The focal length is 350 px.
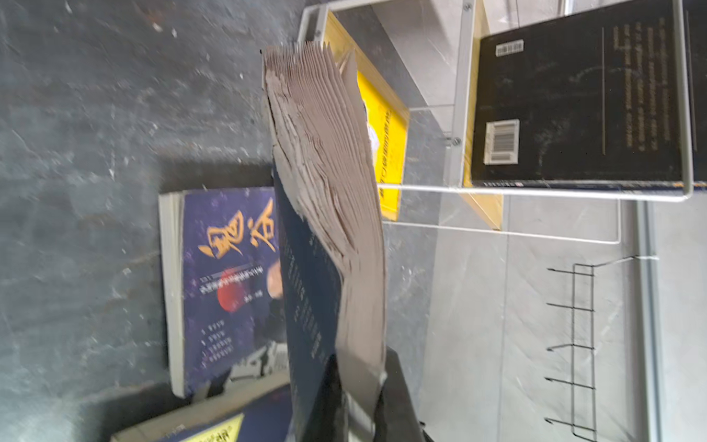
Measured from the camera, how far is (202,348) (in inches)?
11.82

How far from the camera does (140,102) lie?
0.26 m

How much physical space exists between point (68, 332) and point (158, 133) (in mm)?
140

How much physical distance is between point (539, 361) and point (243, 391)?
0.77m

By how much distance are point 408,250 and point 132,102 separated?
622mm

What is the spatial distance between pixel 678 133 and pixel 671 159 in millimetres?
19

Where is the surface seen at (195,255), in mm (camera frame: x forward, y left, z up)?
(287, 125, -23)

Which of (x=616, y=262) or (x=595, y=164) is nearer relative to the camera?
(x=595, y=164)

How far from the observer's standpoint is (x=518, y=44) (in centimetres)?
31.5

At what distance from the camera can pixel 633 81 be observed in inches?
10.12

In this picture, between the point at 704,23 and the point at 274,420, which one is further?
the point at 274,420

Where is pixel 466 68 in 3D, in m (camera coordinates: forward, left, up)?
(0.304, -0.103, 0.130)

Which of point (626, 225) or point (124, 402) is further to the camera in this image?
point (626, 225)

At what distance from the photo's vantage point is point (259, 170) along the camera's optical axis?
375 millimetres

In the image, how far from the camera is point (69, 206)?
0.23 m

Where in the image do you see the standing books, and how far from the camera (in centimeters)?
(623,95), 26.0 centimeters

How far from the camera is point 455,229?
1.03m

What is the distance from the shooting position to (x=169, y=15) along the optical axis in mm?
272
